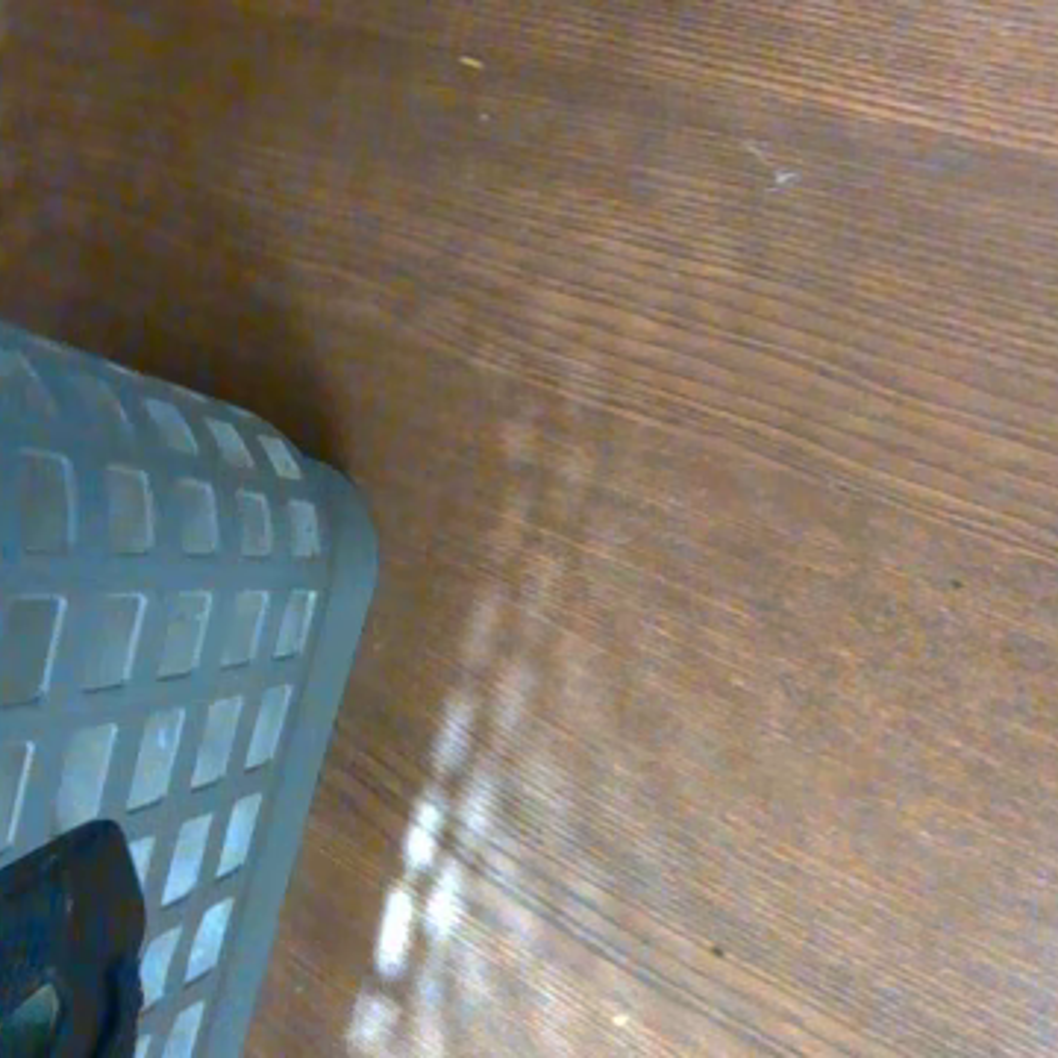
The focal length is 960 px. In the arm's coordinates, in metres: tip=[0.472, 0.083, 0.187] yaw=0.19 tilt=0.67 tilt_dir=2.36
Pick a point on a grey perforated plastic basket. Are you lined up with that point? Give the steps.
Grey perforated plastic basket: pixel (22, 559)
Where the gripper would land, going straight down: (891, 703)
Gap right in the picture ≈ -0.153 m
Gap up in the picture ≈ 0.036 m
Picture right, in the arm's axes = (cos(yaw), sin(yaw)) = (cos(0.19), sin(0.19)) = (0.982, 0.189)
Picture up, in the arm's axes = (-sin(yaw), cos(yaw)) = (-0.189, 0.982)
Move = gap right · picture right + gap up · picture up = -0.153 · (0.982, 0.189) + 0.036 · (-0.189, 0.982) = (-0.157, 0.006) m
Goal = tip + move = (0.472, 0.083) + (-0.157, 0.006) = (0.315, 0.089) m
Distance to move = √((-0.157)² + 0.006²) = 0.157 m
Lined up (within 0.02 m)? 0.157 ≥ 0.02, so no
